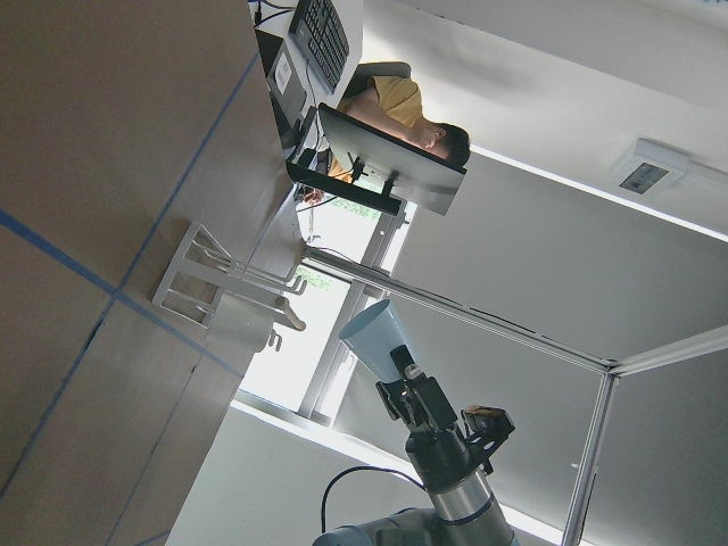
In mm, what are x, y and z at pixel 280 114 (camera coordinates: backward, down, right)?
(-1063, -325, -169)

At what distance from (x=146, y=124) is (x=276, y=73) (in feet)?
1.42

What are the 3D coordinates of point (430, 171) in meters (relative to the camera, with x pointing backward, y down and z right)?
(-1.082, -0.215, 0.135)

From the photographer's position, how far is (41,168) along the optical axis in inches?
17.80

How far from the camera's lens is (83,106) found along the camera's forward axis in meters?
0.47

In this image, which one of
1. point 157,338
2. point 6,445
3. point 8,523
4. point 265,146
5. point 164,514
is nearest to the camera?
point 6,445

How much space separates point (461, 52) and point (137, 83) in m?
2.09

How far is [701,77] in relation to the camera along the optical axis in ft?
6.92

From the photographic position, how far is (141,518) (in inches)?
40.80

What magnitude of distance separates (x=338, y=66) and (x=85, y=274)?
3.580 feet

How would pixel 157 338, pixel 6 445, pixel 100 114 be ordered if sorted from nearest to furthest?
pixel 100 114 < pixel 6 445 < pixel 157 338

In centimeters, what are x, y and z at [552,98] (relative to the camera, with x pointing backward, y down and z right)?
(-239.1, -80.4, 84.8)

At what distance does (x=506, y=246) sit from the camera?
9.166 ft

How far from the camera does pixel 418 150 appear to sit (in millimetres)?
1015

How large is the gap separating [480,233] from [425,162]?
1.85 meters

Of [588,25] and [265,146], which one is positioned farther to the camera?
[588,25]

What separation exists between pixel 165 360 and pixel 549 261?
2314 millimetres

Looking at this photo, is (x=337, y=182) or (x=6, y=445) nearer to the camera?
(x=6, y=445)

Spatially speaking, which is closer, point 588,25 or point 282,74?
point 282,74

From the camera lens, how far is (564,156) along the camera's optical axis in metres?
2.76

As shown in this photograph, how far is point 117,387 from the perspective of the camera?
736mm

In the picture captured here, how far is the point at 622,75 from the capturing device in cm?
212.3

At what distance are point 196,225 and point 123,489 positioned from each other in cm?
48.0
